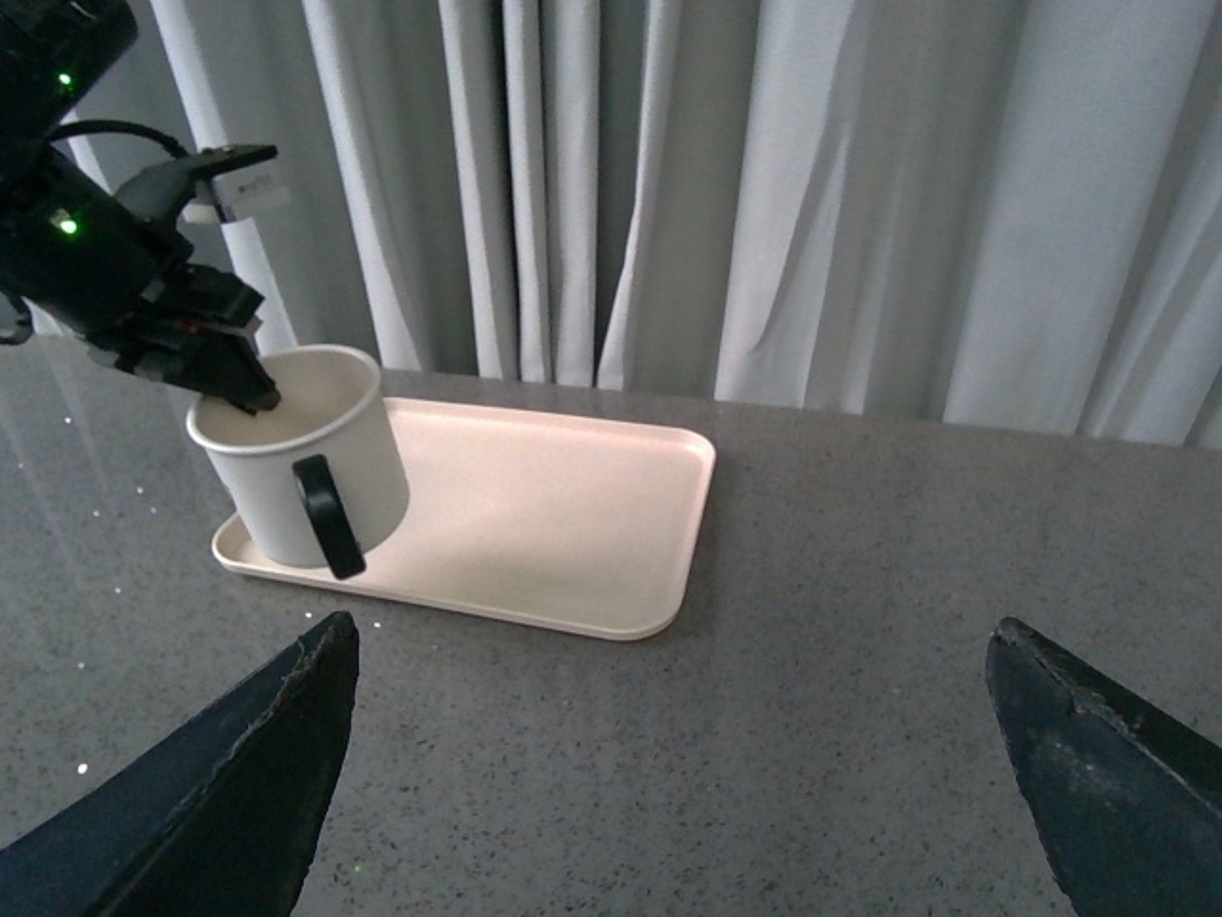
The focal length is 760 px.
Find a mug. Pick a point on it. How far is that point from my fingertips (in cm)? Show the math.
Where the fingertips would meet: pixel (671, 638), depth: about 10.0 cm
Mug: pixel (312, 467), depth: about 35.1 cm
Ahead = object depth - fingertip depth = 35.1 - 10.0 = 25.1 cm
Right of the fingertips: about -14.6 cm
Down from the fingertips: about -2.3 cm
Total distance = sqrt(ahead^2 + right^2 + down^2) = sqrt(25.1^2 + (-14.6)^2 + (-2.3)^2) = 29.1 cm
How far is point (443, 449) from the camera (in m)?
0.603
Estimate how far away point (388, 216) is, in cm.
64.9
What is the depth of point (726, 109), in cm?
55.1
